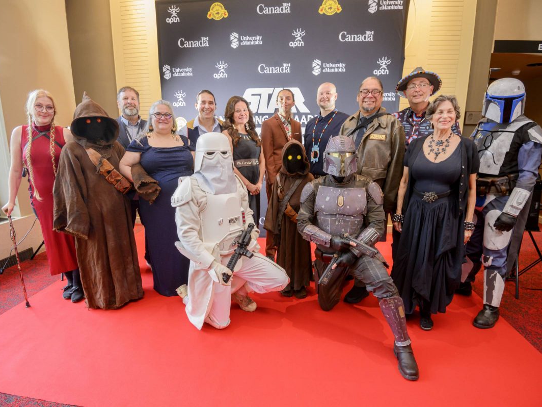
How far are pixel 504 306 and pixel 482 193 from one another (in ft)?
4.24

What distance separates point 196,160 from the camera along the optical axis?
2639mm

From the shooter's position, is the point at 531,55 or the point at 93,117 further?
the point at 531,55

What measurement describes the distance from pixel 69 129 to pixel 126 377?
254 cm

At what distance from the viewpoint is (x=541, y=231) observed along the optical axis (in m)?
5.59

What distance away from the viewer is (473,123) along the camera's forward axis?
499 centimetres

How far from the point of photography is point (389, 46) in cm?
482

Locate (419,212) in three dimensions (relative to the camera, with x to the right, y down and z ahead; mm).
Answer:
(1297, 78, 2634)

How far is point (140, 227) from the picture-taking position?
6017 mm

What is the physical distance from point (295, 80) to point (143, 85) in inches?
109

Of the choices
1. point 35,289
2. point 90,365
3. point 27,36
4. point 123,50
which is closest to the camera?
point 90,365

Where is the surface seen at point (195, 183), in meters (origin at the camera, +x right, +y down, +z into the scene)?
(-0.63, -0.17, 2.56)

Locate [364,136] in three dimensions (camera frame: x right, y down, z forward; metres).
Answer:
(0.93, -0.66, 3.01)

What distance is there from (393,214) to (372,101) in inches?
44.7

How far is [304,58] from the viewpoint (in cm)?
504

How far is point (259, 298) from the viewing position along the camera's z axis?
10.8 ft

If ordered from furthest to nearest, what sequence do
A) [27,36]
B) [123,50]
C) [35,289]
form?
[123,50]
[27,36]
[35,289]

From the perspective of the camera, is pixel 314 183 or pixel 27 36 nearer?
pixel 314 183

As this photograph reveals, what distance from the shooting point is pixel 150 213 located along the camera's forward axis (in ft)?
10.3

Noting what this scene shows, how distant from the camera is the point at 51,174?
3109 millimetres

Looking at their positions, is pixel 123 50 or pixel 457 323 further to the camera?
pixel 123 50

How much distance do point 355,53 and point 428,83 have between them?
2285mm

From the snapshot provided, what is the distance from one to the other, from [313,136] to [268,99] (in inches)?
77.7
